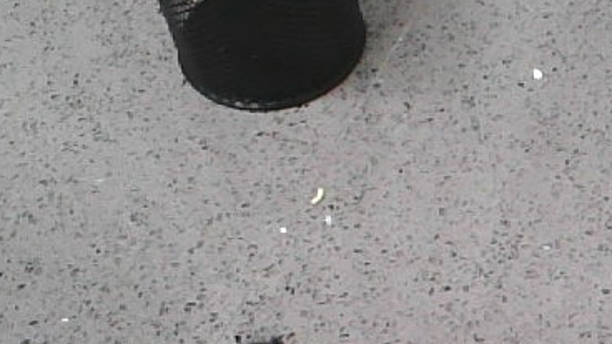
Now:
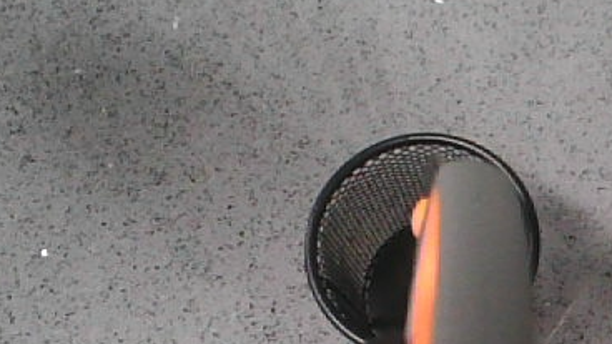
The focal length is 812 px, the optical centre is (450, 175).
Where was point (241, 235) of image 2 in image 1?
[33, 25]
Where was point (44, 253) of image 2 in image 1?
out of view
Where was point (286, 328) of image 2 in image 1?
[94, 95]
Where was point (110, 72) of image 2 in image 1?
out of view
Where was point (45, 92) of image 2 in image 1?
out of view
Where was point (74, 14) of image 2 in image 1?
out of view
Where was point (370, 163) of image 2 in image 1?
out of view
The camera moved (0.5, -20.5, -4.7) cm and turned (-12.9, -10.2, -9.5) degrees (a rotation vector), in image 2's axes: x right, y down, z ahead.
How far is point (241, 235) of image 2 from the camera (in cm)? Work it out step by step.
Same point in image 1: (33, 25)
Lens distortion: small
With the camera's turn undone = (33, 25) rotated by (12.9, 10.2, 9.5) degrees = (223, -215)
Disparity in y = -215 − 235 = -450 px
Pixels from centre = -215 − 175 = -390 px
Depth = (focal length × move down − pixels from centre × move ahead) ÷ disparity = (812 × (-20.5) − (-390) × (-4.7)) ÷ (-450) = (-16646 − 1833) ÷ (-450) = -18479 ÷ (-450) = 41.1 cm
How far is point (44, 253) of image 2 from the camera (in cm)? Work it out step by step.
Same point in image 1: out of view, so can't triangulate
Depth ≈ 42.1 cm
